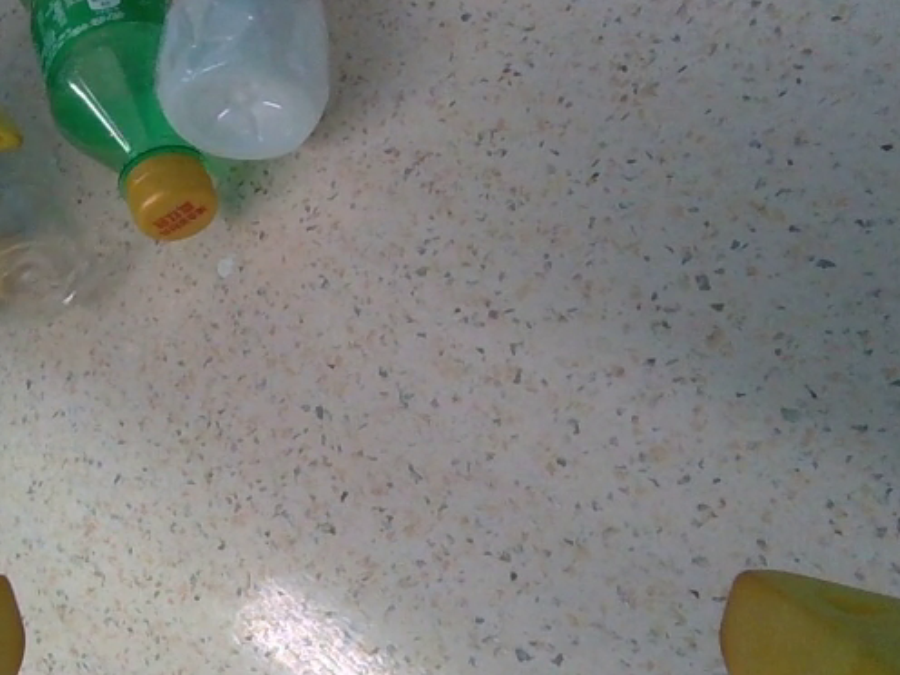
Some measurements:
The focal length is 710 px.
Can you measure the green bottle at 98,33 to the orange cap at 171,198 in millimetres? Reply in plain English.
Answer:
Measured in 3D, the distance from the green bottle at 98,33 to the orange cap at 171,198 is 67 mm.
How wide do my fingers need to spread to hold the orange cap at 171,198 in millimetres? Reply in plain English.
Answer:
The orange cap at 171,198 is approximately 29 mm in width.
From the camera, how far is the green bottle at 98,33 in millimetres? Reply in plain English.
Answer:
The photo places the green bottle at 98,33 at a depth of 246 mm.
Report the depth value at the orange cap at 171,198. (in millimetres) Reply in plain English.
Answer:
From the lens, the orange cap at 171,198 is about 237 mm away.
